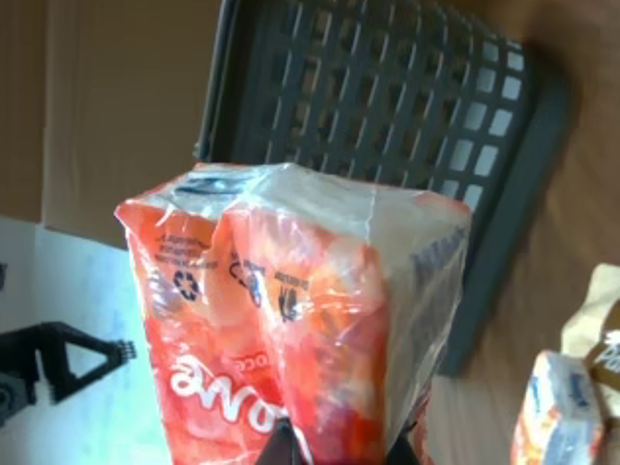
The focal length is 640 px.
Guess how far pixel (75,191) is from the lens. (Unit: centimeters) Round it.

106

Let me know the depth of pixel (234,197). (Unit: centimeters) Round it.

10

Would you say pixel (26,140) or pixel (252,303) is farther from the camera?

pixel (26,140)

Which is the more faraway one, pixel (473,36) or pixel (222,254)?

pixel (473,36)

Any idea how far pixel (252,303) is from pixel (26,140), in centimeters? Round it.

105

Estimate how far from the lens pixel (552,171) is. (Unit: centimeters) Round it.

51

